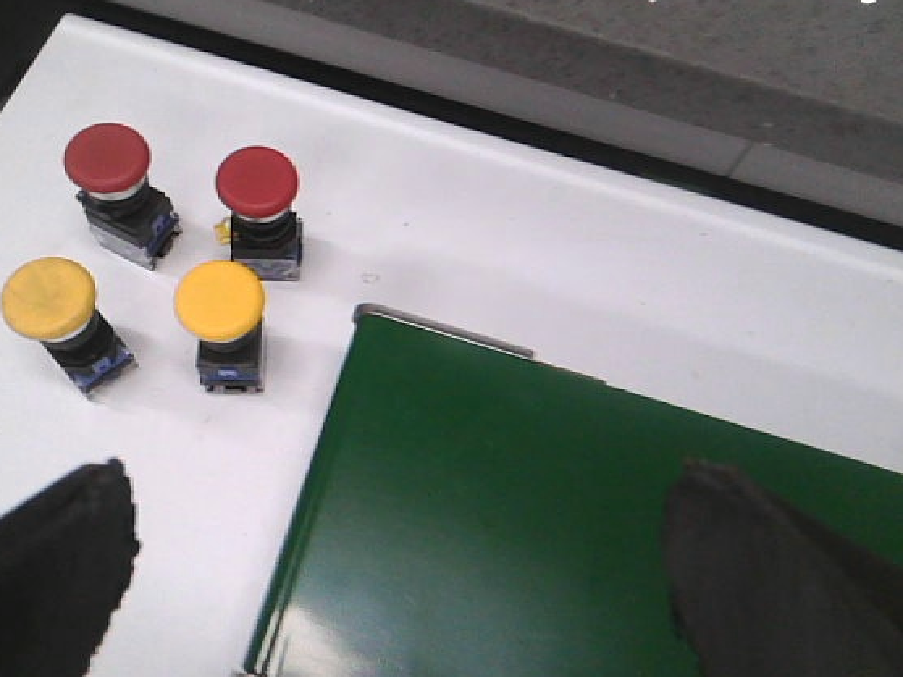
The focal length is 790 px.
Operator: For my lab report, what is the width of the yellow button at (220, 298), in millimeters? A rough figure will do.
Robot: 37
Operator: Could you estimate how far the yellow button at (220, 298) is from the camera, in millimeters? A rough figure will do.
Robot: 334
